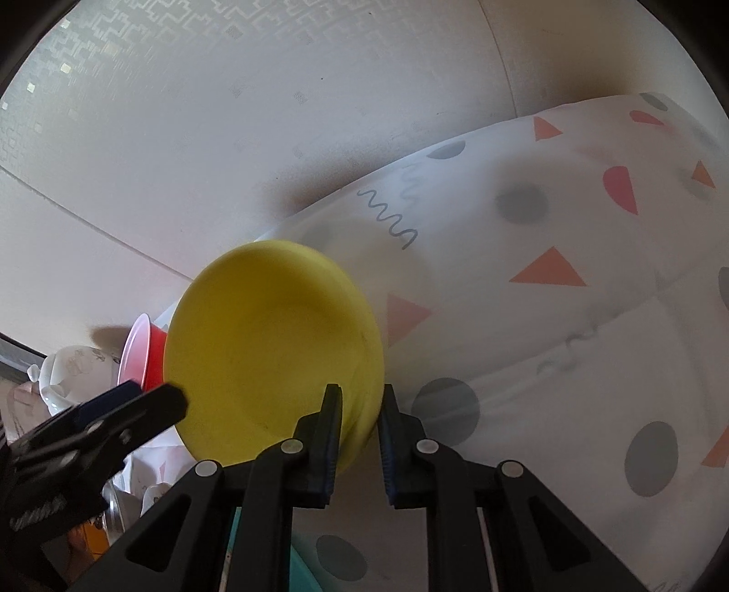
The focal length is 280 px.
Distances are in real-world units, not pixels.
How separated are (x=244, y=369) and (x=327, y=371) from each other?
0.054 m

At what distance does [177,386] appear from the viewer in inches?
5.48

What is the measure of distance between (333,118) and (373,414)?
19.9 cm

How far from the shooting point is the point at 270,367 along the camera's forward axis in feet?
0.515

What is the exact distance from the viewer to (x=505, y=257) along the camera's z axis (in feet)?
0.422

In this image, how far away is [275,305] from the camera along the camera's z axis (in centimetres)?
15.6

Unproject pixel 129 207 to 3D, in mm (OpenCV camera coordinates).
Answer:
(-217, -103, 183)

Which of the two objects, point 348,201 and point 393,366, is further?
point 348,201

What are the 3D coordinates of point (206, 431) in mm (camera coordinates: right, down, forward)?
(-91, 69, 140)

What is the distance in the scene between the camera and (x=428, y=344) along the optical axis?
0.442ft

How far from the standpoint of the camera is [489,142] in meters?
0.160

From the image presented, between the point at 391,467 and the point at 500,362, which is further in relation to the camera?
the point at 500,362

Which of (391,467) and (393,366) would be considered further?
(393,366)

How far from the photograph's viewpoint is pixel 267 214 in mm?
236

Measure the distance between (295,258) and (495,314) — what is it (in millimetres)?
98

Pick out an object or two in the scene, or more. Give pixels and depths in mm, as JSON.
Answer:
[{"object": "tilted yellow bowl", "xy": [273, 351], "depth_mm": 157}]

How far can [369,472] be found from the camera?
0.408 ft
